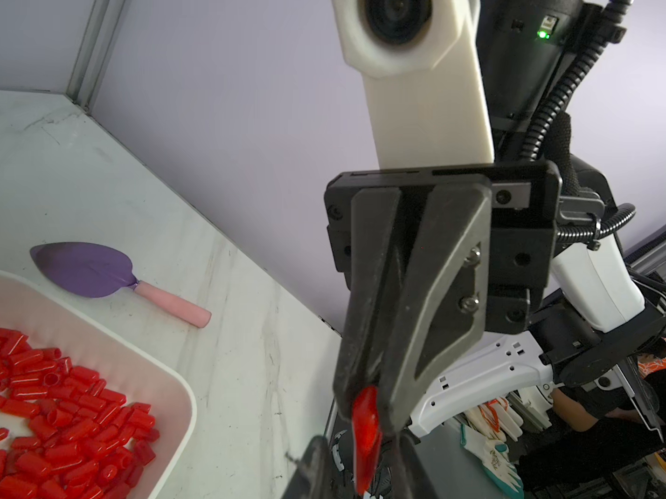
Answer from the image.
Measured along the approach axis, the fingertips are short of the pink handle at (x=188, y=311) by 0.318 m.
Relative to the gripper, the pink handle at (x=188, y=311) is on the left.
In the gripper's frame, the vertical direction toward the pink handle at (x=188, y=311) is down.
